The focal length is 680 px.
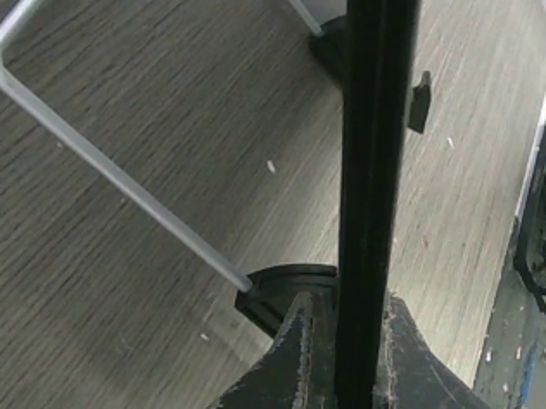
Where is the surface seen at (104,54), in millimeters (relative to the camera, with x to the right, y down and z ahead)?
(-53, -48, 226)

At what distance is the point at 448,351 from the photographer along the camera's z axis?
0.36m

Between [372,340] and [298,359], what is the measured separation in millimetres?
16

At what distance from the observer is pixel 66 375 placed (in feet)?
0.62

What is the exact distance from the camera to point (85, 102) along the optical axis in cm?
21.5

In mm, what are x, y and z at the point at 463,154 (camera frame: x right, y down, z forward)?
(127, -34, 441)

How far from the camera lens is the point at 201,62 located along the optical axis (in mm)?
260

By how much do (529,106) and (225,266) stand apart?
0.43 metres

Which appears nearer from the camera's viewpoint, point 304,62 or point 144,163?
point 144,163

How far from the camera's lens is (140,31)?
0.24 m

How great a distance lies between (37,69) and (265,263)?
0.11 m

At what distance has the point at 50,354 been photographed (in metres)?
0.19

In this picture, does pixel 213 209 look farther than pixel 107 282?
Yes

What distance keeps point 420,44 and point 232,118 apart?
206 millimetres

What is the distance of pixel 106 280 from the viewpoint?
20.7 centimetres

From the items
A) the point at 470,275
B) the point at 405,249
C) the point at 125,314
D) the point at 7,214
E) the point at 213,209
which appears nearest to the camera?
the point at 7,214

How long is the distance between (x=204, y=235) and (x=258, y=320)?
0.04 meters

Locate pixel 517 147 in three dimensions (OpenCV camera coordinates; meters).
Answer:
(0.198, -0.047, 0.531)

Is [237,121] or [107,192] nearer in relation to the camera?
[107,192]

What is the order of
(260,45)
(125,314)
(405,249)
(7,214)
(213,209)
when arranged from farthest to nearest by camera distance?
1. (405,249)
2. (260,45)
3. (213,209)
4. (125,314)
5. (7,214)

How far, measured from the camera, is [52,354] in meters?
0.19

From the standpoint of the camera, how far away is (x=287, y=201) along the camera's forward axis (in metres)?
0.28

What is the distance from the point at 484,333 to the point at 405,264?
96mm
